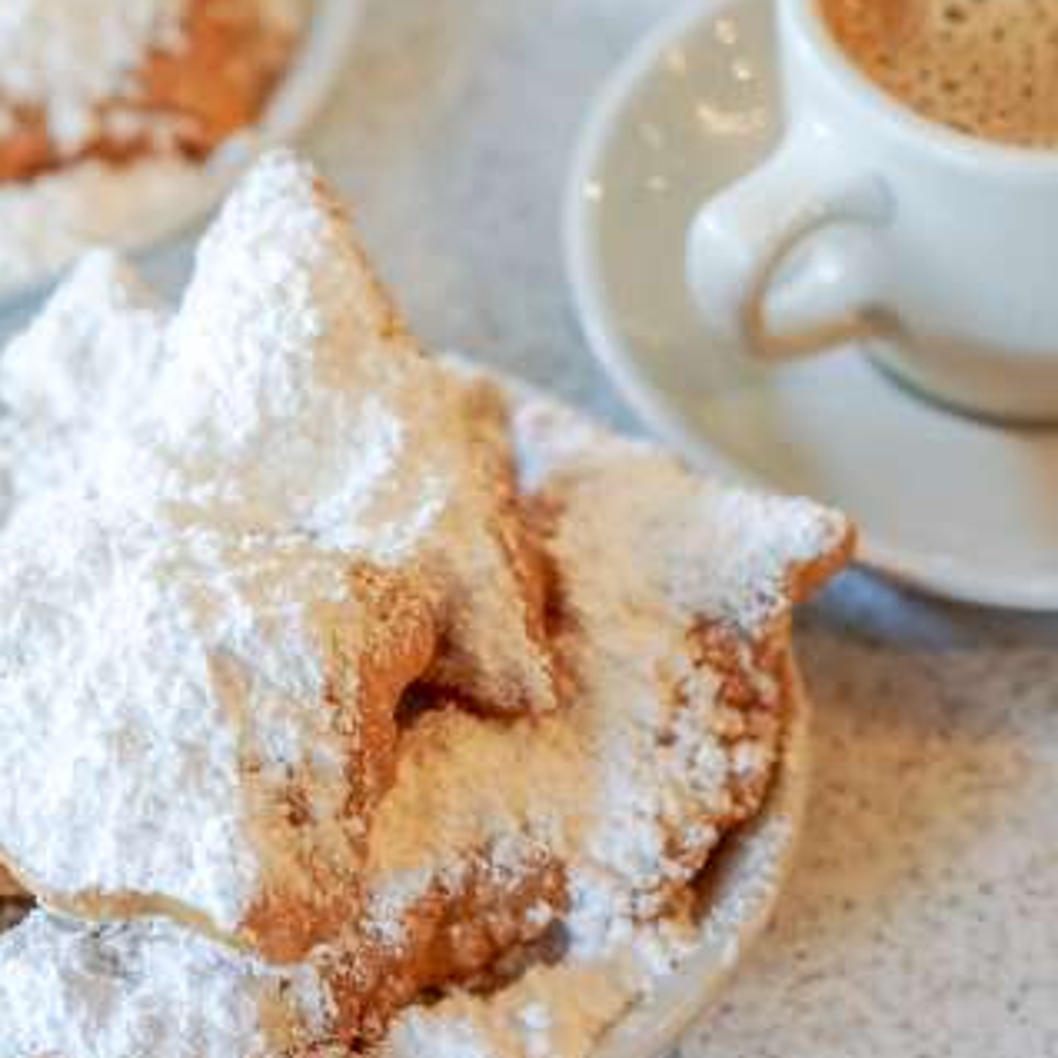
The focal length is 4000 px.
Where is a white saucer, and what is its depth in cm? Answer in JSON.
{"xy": [617, 1056], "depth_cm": 61.5}
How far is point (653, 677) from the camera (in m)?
0.638
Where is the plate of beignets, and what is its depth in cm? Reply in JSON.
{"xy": [251, 740], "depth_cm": 59.2}
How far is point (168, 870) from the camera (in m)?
0.584
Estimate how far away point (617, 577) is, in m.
0.652
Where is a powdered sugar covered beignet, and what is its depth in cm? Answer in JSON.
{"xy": [207, 1013], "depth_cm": 59.8}
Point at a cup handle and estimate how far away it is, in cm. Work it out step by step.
Pixel: (773, 237)
Edge pixels: (753, 354), (830, 138)
Span in the image = sqrt((830 - 753)**2 + (354 - 138)**2) = 229 px
True span ~ 4.0 cm
Distance from the camera = focal length * true span / span in the image = 4000 * 4.0 / 229 = 69.9 cm
